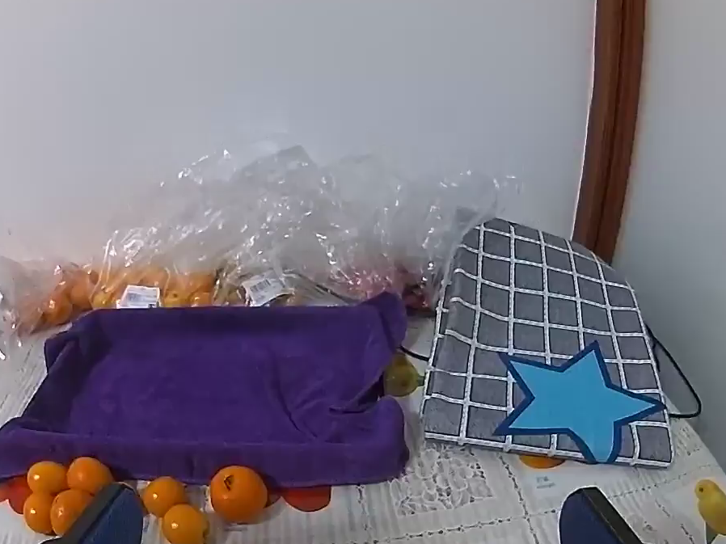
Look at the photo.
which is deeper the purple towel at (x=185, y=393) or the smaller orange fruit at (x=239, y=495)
The purple towel.

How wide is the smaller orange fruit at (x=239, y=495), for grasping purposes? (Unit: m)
Approximately 0.042 m.

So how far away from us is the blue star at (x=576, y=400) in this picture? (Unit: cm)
Approximately 43.0 cm.

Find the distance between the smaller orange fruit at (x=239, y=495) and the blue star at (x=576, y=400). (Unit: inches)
Approximately 12.2 in.

